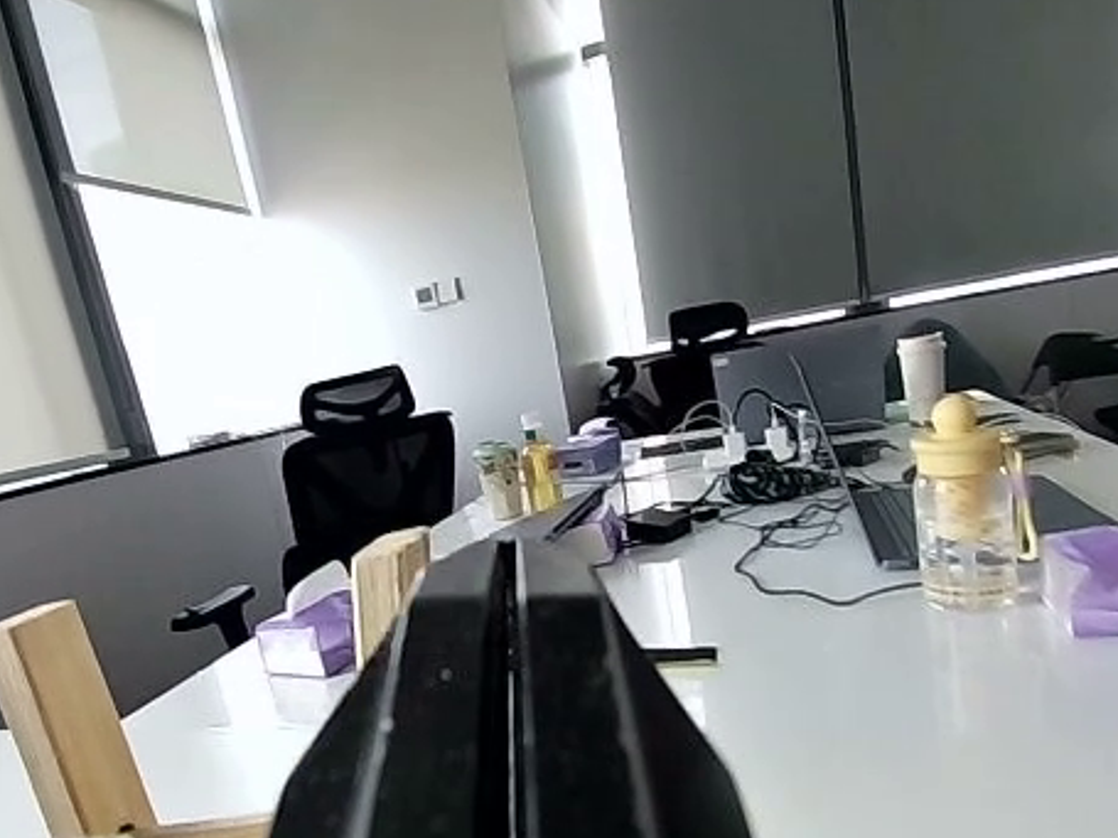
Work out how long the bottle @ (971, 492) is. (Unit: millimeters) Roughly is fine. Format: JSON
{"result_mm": 187}
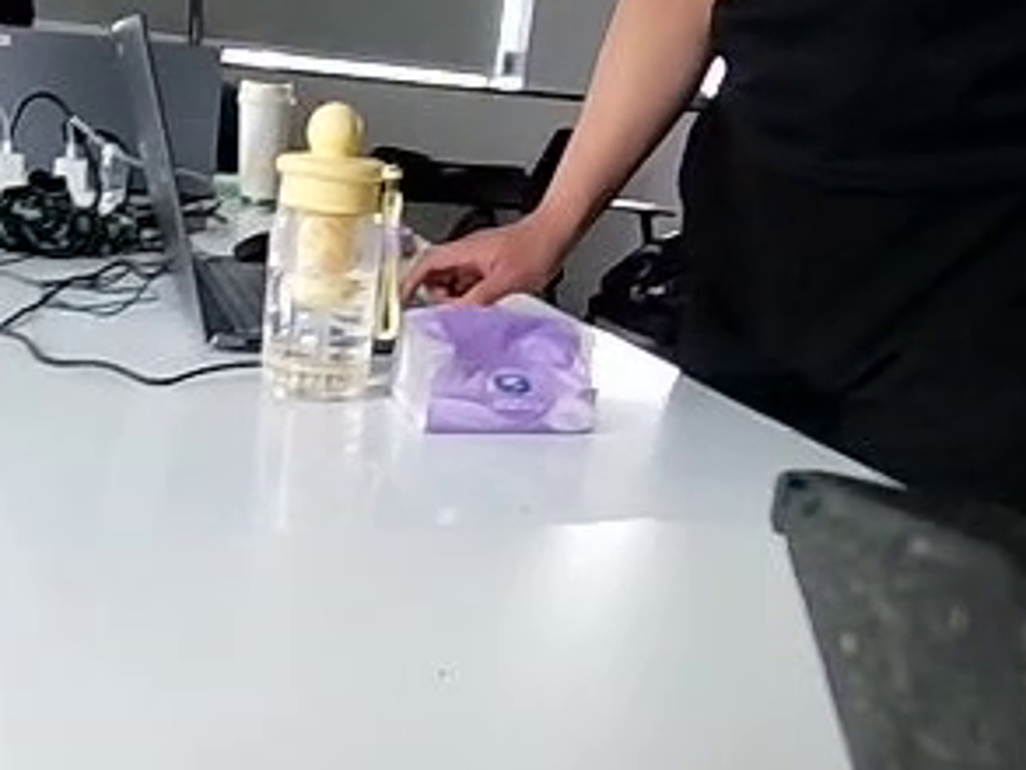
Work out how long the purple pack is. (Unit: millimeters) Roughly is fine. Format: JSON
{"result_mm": 122}
